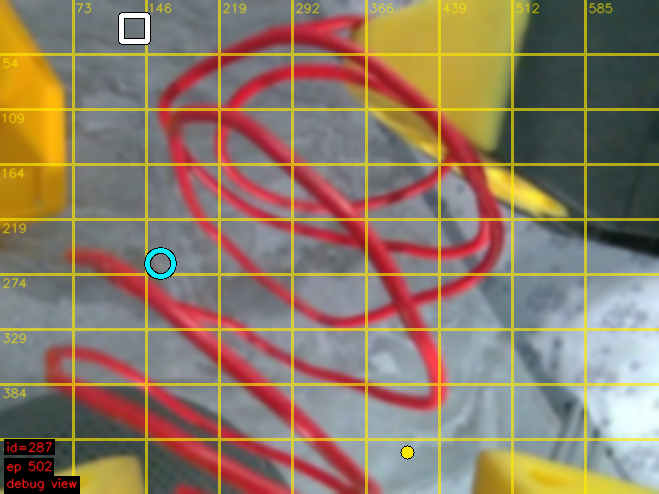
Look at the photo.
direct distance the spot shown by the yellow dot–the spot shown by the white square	40.7 cm
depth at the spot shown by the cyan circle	34.8 cm
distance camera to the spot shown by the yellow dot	42.9 cm
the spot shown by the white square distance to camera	43.7 cm
